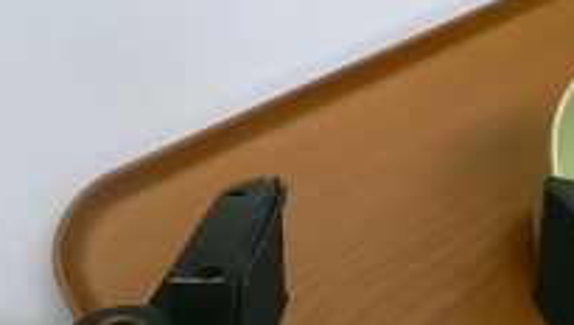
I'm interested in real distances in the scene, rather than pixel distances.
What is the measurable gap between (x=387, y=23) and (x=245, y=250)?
0.23 meters

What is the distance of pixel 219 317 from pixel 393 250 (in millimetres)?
168

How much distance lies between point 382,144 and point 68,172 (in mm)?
127

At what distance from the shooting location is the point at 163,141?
0.841 ft

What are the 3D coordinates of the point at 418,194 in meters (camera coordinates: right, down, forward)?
(0.055, 0.014, 0.248)

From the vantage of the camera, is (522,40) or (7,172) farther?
(522,40)

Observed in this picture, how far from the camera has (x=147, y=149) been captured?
25.4 cm

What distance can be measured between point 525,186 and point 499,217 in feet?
0.07

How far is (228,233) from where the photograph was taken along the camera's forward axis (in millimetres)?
88

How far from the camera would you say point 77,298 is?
212 millimetres

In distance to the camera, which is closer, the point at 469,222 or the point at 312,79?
the point at 469,222

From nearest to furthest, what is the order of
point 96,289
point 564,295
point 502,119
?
point 564,295 < point 96,289 < point 502,119

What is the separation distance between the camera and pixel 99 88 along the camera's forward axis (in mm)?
268

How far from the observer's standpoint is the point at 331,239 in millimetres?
236

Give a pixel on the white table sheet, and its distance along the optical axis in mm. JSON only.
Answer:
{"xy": [40, 40], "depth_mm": 279}

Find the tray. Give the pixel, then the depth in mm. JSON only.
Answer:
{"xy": [180, 161], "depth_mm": 245}

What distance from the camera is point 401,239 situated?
237 millimetres

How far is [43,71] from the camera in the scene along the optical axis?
271 millimetres

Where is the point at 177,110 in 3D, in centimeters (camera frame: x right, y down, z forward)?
(-4.5, -2.1, 26.5)
